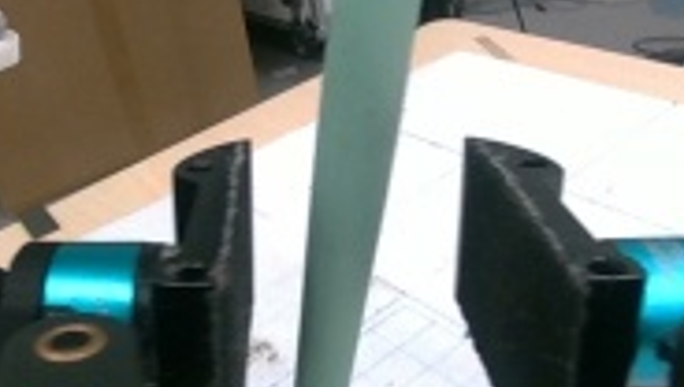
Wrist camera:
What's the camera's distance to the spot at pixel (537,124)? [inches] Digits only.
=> 22.0
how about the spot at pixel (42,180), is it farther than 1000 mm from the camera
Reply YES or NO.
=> YES
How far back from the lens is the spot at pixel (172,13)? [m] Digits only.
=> 1.945
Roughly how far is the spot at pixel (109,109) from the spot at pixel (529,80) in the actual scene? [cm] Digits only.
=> 149.3
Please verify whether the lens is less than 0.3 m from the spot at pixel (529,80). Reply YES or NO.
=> NO
